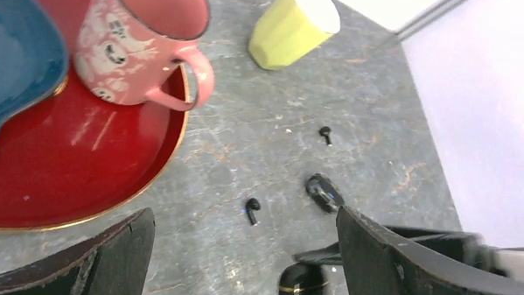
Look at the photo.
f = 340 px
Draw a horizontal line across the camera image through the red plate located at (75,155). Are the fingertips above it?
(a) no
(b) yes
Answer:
(a)
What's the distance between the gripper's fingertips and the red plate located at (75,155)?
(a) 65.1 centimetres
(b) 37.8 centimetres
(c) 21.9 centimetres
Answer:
(c)
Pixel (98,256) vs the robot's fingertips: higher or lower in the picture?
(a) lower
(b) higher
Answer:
(a)
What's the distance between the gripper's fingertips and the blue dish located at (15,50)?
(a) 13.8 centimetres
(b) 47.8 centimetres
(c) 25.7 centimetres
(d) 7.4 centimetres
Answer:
(c)
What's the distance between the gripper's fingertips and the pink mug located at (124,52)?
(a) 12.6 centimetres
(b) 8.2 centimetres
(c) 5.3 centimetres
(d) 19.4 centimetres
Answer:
(d)
